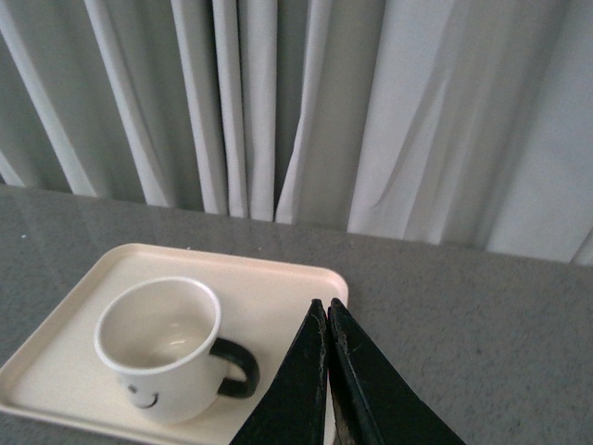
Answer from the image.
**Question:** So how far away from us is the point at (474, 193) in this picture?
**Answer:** Approximately 18.4 inches.

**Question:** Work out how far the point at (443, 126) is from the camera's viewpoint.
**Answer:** Close to 15.6 inches.

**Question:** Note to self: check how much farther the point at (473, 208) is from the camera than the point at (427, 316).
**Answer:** 2.9 inches, approximately.

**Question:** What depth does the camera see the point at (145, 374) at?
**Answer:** It's roughly 9.8 inches from the lens.

